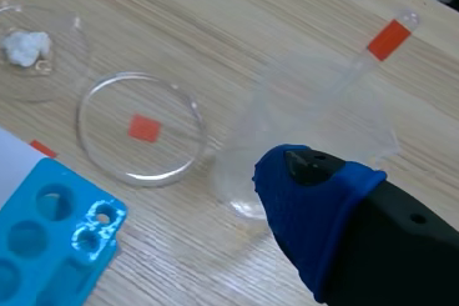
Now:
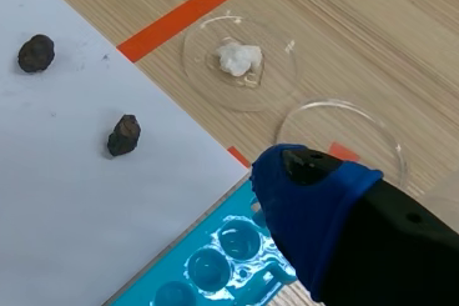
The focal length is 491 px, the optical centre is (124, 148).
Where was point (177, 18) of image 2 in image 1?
out of view
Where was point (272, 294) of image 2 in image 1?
[93, 281]
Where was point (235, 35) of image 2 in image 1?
[21, 24]
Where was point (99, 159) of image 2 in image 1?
out of view
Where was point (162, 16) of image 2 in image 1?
out of view
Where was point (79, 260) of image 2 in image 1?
out of view
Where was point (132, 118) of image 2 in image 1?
out of view
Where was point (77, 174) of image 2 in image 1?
out of view
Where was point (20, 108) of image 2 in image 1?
out of view
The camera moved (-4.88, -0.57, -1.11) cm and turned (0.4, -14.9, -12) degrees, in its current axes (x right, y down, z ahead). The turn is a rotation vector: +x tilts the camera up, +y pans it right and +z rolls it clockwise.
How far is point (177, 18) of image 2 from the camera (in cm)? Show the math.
Match in image 1: out of view, so can't triangulate
Depth by eye ≈ 39.3 cm
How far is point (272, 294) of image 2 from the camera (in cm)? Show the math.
Match in image 1: (93, 281)
Lens distortion: small
Corrected for the turn = (93, 281) rotated by (-0.4, 14.9, 12) degrees = (193, 290)
Disparity in x = 193 − 272 = -79 px
Pixels from centre = 193 − 124 = 69 px
Depth = (focal length × move right − pixels from centre × move ahead) / disparity = (491 × (-4.88) − 69 × (-1.11)) / (-79) = (-2396.08 − (-76.59)) / (-79) = -2319.49 / (-79) = 29.4 cm
